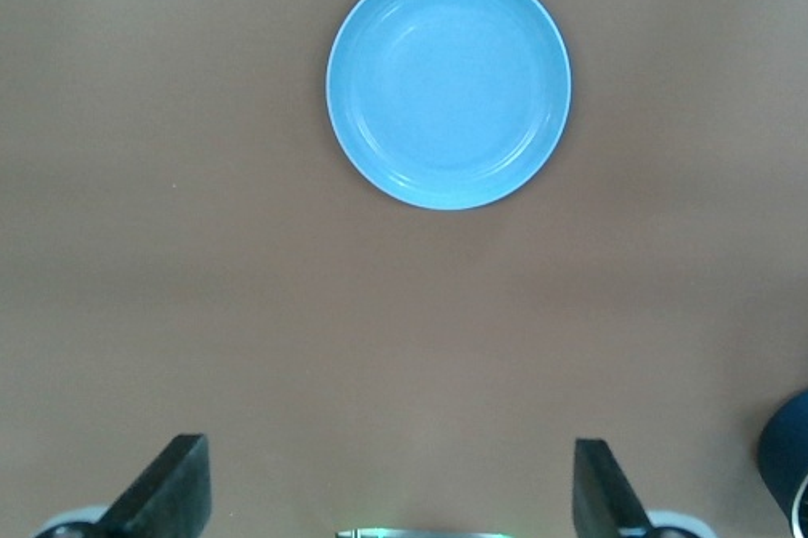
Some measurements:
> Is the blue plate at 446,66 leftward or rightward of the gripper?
Right
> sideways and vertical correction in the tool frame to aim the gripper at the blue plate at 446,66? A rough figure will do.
1 inch right, 6 inches up
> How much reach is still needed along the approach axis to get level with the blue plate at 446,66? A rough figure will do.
15 inches
